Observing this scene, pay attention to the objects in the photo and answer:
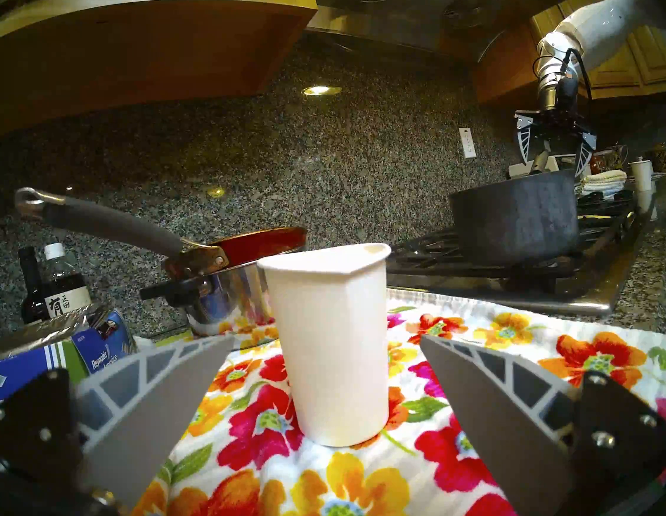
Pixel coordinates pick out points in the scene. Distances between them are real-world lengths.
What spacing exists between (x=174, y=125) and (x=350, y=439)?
0.63 meters

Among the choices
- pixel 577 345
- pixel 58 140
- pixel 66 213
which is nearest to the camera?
pixel 66 213

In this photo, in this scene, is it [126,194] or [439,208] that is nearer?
[126,194]

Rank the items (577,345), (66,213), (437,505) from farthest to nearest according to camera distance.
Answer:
(577,345) > (66,213) > (437,505)

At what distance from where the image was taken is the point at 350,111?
2.496 ft

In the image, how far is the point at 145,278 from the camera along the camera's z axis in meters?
0.51

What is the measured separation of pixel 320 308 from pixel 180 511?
13.2 centimetres

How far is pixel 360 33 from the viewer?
28.07 inches

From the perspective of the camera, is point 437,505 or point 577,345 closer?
point 437,505

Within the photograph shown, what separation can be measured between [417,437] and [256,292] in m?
0.24

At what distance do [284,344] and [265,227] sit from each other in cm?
50.9

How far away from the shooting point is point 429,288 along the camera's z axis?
0.39 metres

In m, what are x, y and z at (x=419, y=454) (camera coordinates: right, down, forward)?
(0.045, 0.101, 0.137)

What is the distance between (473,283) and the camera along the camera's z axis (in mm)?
364

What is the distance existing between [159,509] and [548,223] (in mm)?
422

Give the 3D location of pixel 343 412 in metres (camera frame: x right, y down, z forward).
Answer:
(0.006, 0.083, 0.150)

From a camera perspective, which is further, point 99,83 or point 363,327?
point 99,83

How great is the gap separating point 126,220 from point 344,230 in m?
0.58

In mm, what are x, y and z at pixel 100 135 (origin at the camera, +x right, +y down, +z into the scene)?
(-440, -234, 469)

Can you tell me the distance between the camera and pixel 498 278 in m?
0.35

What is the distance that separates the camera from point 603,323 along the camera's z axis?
207mm

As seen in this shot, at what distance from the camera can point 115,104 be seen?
1.552 feet

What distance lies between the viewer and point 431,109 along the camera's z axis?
930 millimetres
